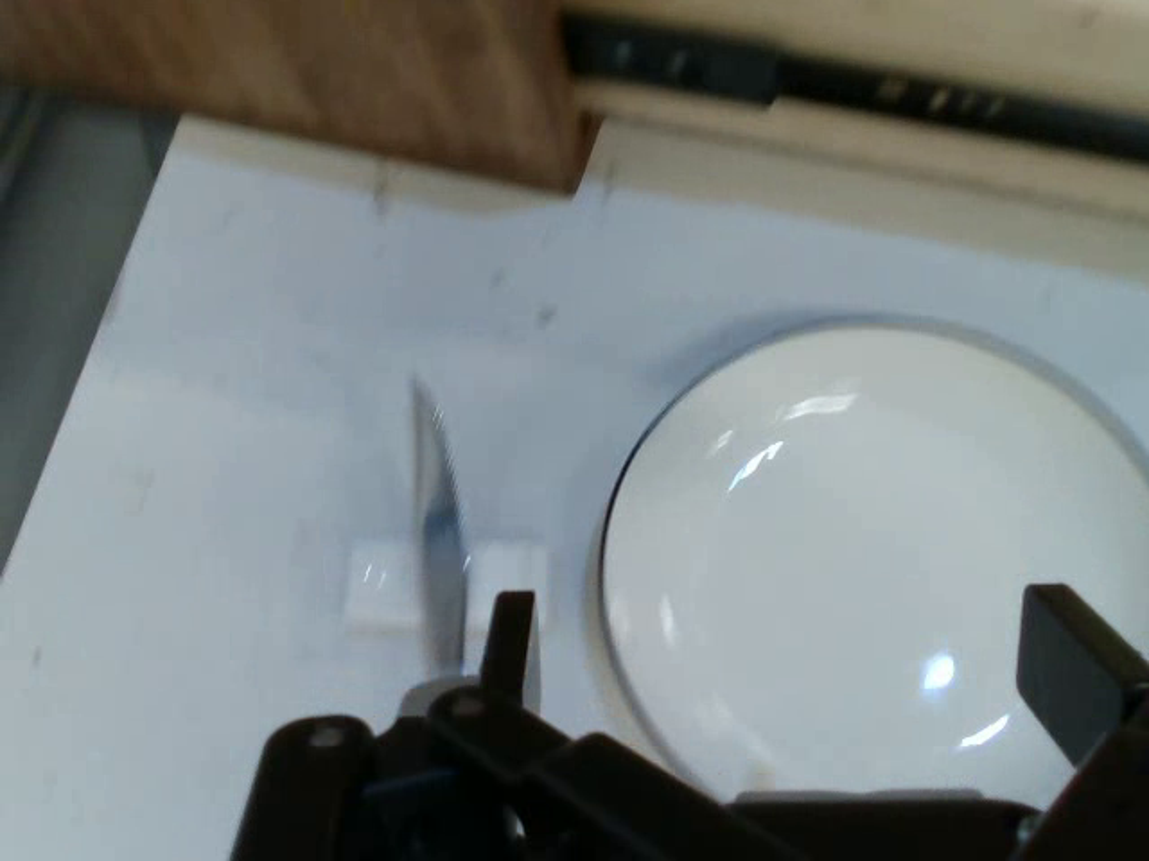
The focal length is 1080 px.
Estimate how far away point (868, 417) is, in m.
0.388
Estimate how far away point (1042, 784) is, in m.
0.343
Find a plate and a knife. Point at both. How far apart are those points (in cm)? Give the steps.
Plate: at (835, 519), depth: about 38.1 cm
Knife: at (440, 547), depth: about 39.2 cm
Difference across the image: about 14.0 cm
Depth difference = 39.2 - 38.1 = 1.1 cm
Distance = sqrt(difference across the image^2 + depth difference^2) = sqrt(14.0^2 + 1.1^2) = 14.0 cm
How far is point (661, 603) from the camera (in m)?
0.365
